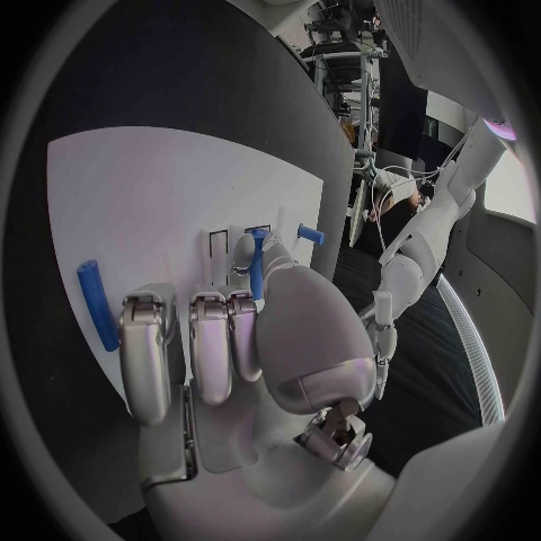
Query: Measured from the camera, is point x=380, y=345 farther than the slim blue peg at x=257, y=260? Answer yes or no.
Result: Yes
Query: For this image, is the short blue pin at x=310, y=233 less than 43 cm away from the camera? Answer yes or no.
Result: Yes
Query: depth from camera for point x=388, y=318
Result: 22.4 cm
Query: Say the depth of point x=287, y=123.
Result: 17.0 cm
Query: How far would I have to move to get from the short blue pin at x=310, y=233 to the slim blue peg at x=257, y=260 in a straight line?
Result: 12.4 cm
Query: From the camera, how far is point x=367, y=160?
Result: 86.2 cm
